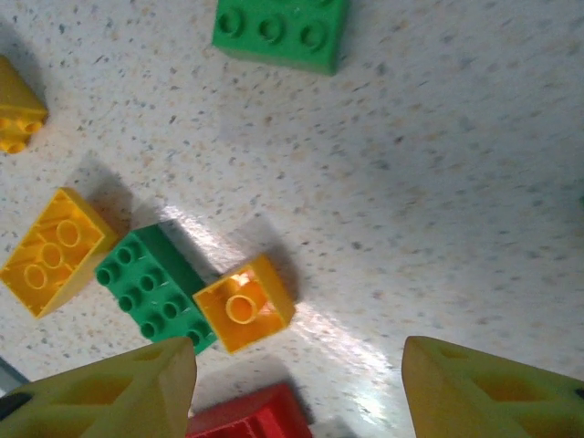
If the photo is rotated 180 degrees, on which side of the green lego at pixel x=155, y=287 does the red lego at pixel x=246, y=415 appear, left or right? Left
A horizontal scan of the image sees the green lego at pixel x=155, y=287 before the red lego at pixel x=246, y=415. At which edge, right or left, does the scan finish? Right
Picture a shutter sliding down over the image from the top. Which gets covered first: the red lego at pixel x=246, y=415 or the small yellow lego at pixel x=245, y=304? The small yellow lego
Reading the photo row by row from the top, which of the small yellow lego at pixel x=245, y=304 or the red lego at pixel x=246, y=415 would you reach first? The small yellow lego
